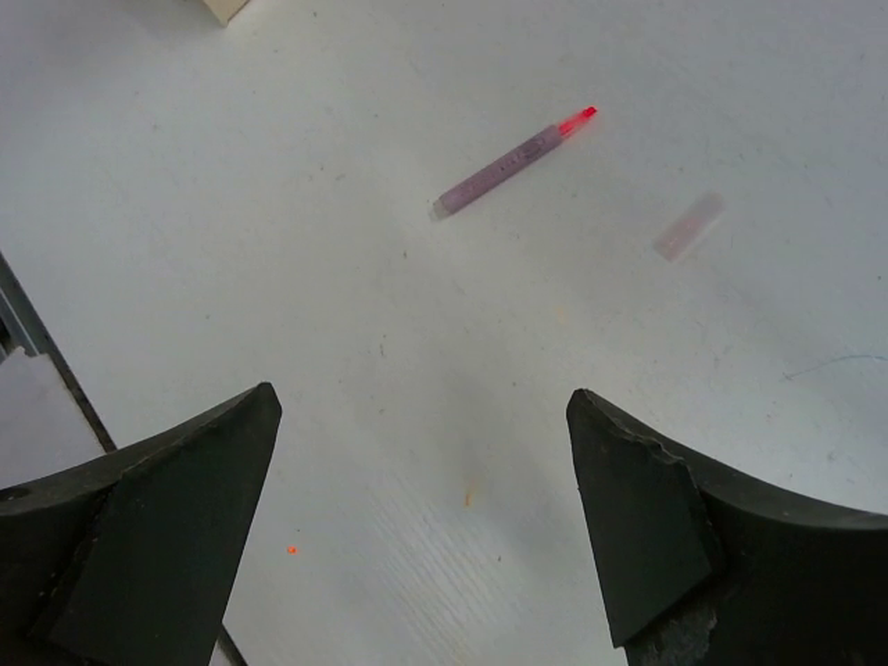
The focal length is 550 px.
left or right from the jaws to the pink marker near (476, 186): Right
the pink marker axial distance ahead of gripper: 178 millimetres
